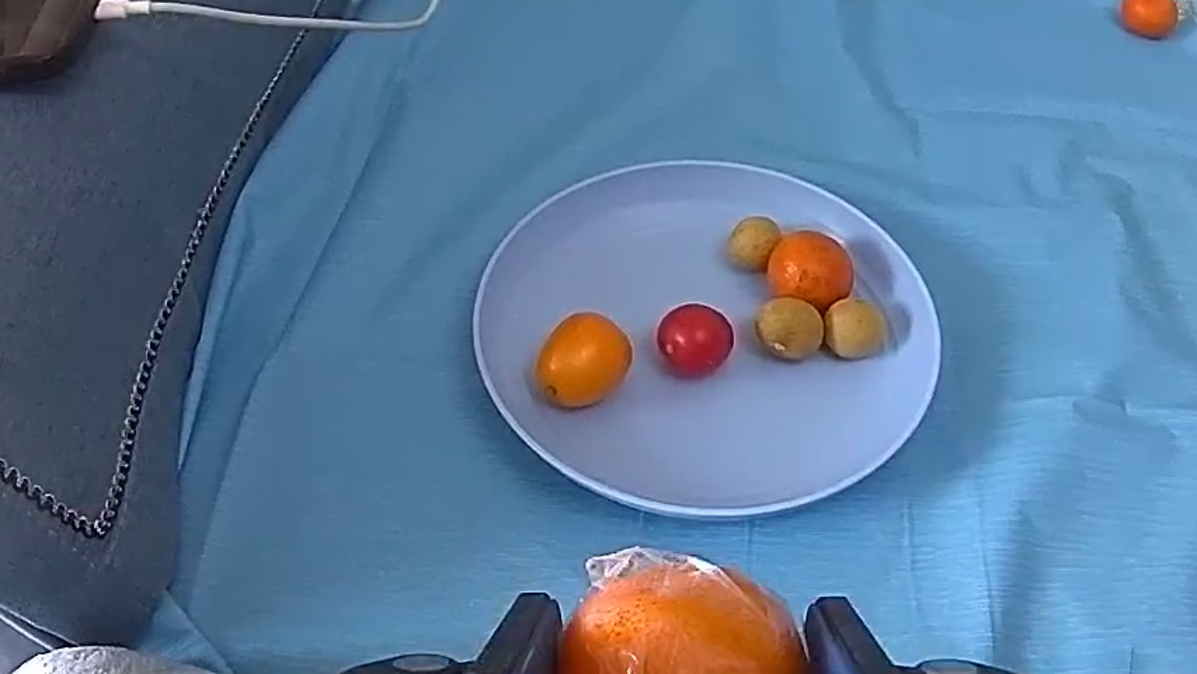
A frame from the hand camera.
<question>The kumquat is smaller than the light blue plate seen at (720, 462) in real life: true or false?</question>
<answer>true</answer>
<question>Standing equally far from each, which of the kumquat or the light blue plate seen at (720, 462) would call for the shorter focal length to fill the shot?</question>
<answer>the light blue plate</answer>
